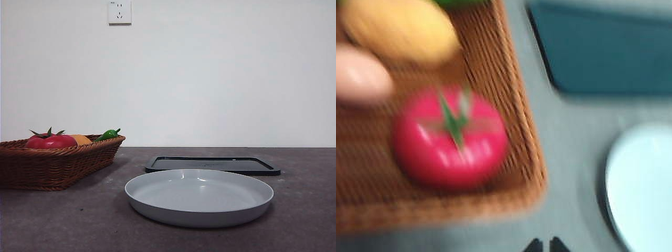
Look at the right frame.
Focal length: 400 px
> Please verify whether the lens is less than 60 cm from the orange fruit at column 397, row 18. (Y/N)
Y
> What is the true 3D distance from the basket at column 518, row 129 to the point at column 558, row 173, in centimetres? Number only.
8
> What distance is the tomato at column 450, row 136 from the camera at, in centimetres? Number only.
28
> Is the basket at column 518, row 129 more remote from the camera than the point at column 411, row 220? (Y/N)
Y
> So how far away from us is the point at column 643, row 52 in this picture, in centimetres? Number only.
53
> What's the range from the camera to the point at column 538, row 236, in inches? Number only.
14
